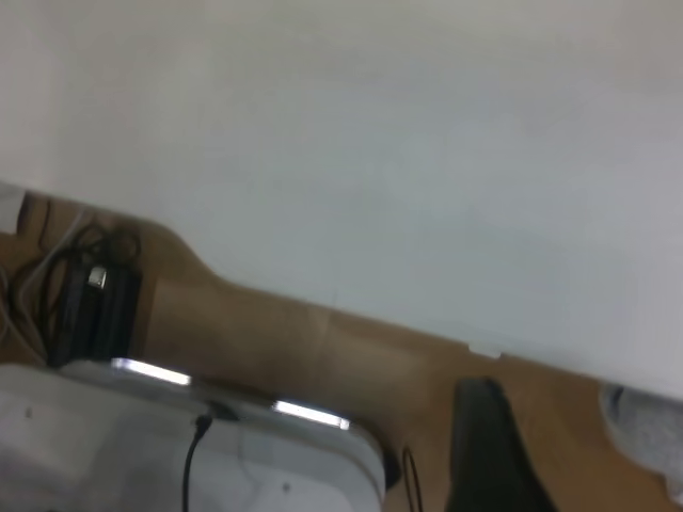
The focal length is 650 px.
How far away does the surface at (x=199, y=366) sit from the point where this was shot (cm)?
131.4

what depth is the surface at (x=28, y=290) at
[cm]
140.7

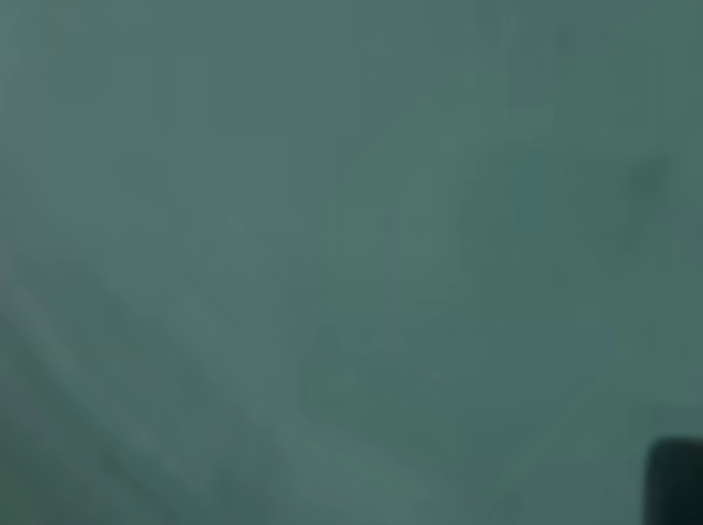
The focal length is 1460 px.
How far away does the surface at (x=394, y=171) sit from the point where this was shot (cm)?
18.1

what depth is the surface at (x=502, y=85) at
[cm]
16.8

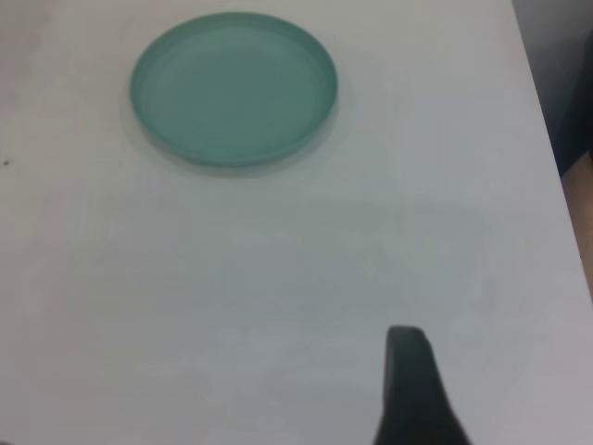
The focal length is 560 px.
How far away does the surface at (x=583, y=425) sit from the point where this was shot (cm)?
41.3

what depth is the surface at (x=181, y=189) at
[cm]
51.7

